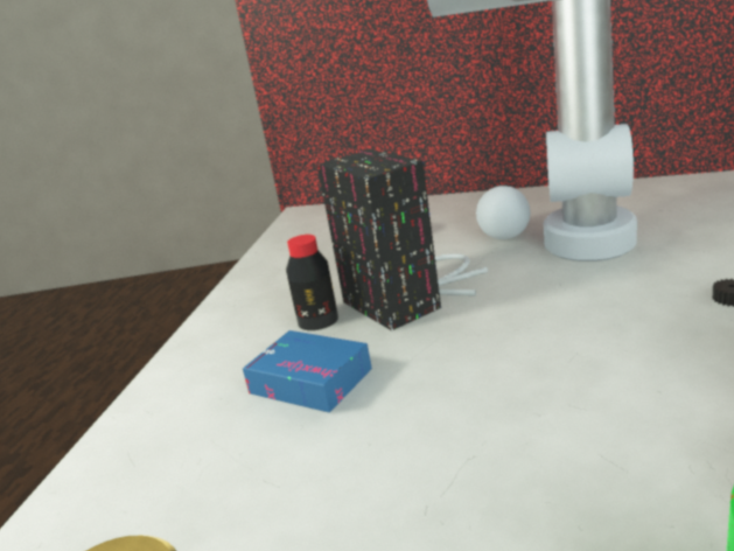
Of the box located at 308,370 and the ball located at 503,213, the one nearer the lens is the box.
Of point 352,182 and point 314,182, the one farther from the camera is point 314,182.
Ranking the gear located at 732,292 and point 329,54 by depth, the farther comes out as point 329,54.
